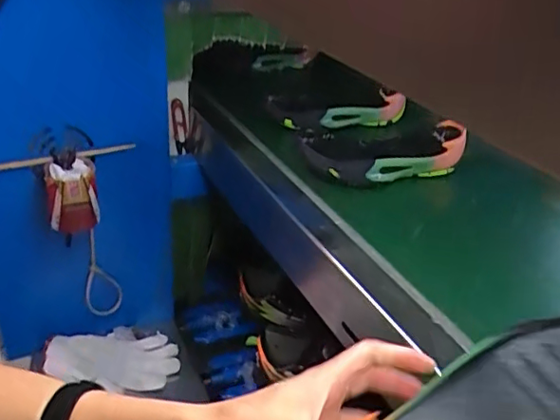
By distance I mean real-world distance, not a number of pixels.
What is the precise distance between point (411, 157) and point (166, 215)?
0.419 metres

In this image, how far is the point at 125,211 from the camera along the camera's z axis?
872 millimetres

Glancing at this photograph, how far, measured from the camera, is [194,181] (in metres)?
0.906

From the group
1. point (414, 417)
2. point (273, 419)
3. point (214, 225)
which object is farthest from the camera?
point (214, 225)

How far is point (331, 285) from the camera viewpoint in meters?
0.557

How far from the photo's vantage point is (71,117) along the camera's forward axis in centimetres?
78.1

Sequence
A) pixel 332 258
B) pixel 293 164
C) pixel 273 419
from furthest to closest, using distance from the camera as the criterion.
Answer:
pixel 293 164
pixel 332 258
pixel 273 419

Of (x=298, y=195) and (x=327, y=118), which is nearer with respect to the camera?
(x=298, y=195)

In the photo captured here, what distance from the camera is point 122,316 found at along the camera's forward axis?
95.3 cm

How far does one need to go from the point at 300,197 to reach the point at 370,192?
8.4cm

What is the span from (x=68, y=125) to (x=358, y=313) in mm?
494

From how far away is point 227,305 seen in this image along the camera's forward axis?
1089 millimetres

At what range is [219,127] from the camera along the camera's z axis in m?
0.849

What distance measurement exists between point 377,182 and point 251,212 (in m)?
0.160

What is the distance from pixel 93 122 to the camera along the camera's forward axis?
0.792 m

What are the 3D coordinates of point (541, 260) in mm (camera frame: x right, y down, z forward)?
(293, 57, 637)

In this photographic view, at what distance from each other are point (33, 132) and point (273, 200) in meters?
0.387

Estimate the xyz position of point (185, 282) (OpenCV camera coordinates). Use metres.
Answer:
(-0.178, 0.137, 1.071)

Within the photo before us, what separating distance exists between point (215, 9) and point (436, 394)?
2.435ft

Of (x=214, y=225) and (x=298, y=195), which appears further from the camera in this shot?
(x=214, y=225)

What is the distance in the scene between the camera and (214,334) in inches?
40.72

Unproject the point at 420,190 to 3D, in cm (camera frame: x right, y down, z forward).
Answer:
(18.1, -2.5, 72.8)

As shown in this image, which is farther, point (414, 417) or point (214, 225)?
point (214, 225)
